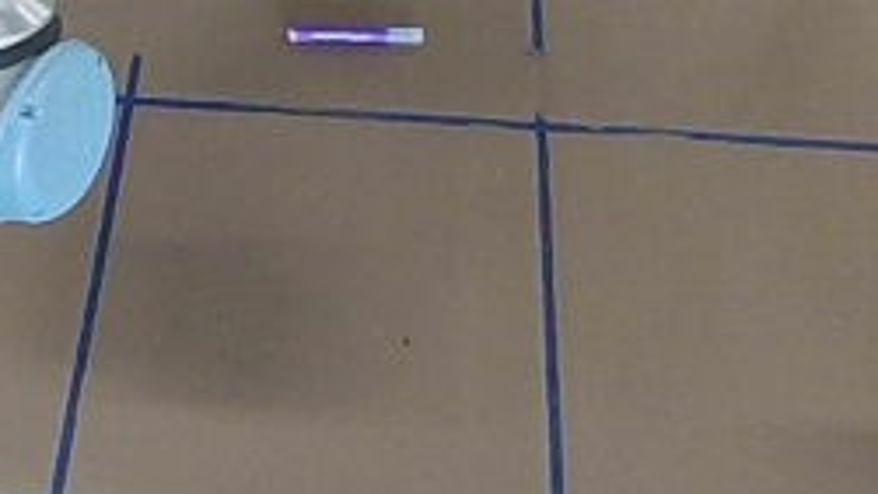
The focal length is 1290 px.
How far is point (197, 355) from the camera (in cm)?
110.1
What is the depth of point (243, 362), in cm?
109.3
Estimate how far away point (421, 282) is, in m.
1.142
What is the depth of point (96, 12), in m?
1.315
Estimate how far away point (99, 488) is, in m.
1.035
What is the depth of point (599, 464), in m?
1.045
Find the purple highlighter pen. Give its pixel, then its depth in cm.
(306, 33), 129.0 cm
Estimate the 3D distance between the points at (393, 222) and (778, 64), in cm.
43.2
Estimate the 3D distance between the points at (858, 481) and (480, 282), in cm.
34.1
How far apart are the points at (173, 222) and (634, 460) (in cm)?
44.8
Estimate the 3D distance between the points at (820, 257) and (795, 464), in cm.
20.2
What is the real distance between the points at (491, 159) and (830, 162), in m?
0.320
